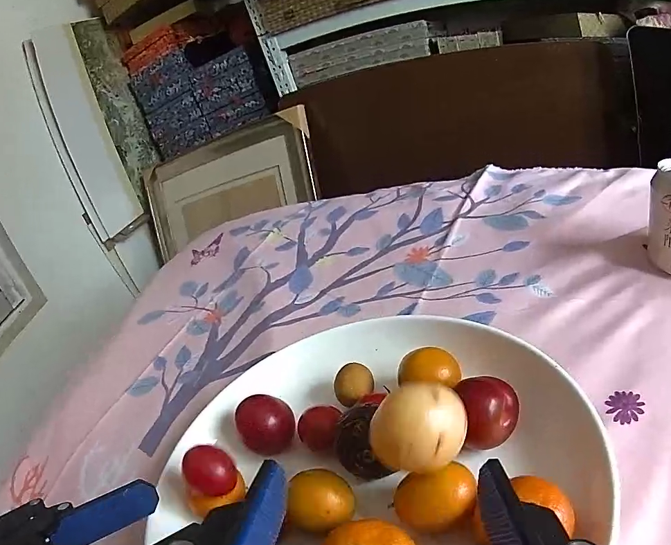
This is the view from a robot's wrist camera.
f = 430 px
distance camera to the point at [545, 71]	872 millimeters
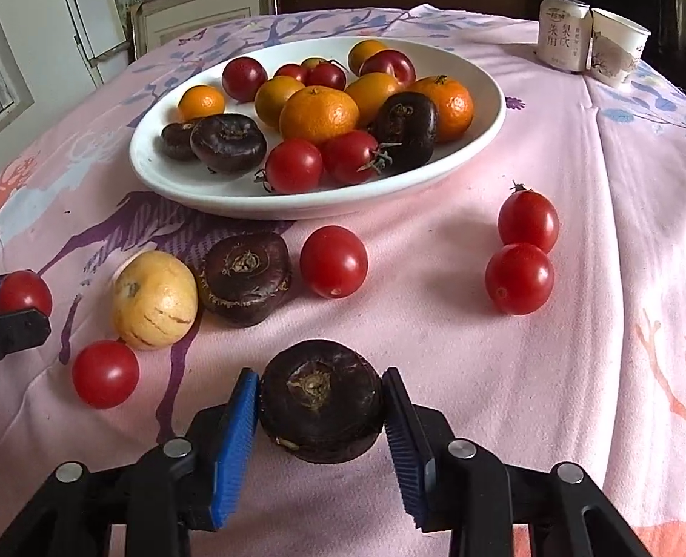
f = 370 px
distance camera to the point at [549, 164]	211 millimeters
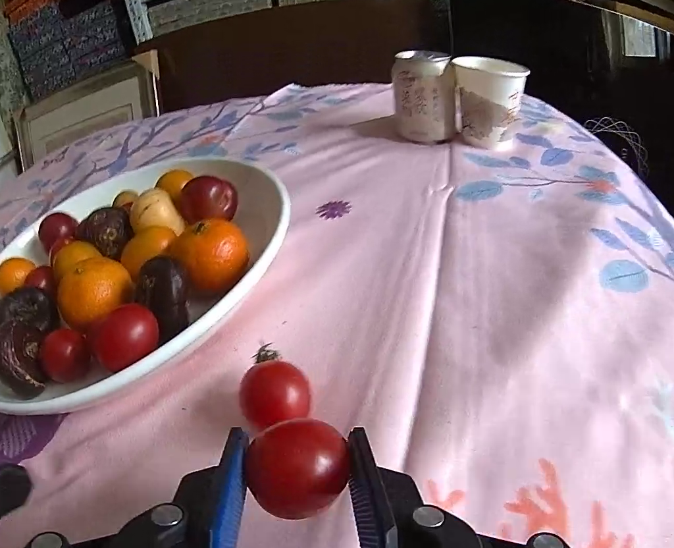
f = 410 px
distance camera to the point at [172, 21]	1037 millimeters
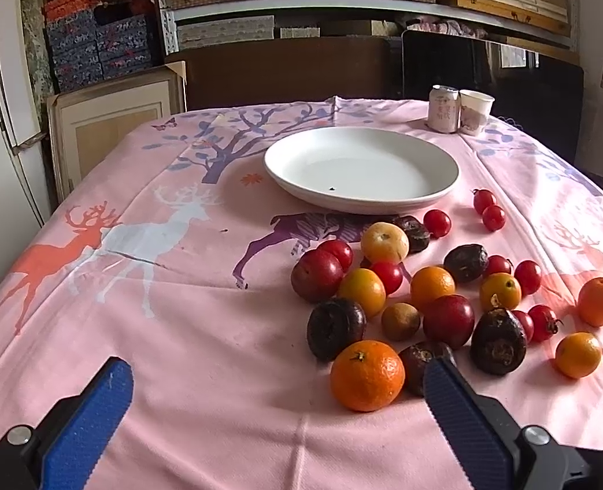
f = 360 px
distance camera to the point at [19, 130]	1096 millimeters
